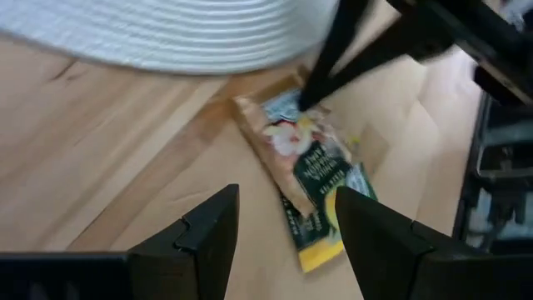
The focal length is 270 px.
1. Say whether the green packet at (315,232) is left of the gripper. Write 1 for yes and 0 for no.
0
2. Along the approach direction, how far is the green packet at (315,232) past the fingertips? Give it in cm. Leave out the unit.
3.4
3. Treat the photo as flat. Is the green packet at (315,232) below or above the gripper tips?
below
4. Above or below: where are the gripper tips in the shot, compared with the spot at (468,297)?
above
